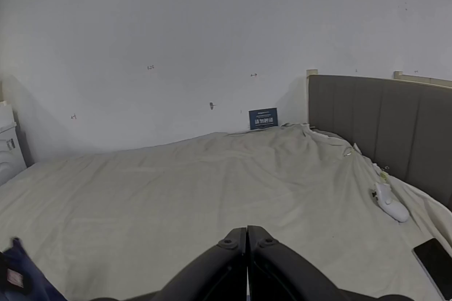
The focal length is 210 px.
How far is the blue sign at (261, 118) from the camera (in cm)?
132.0
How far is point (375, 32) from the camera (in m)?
1.212
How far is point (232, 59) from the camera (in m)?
1.145
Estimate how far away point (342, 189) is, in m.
0.532
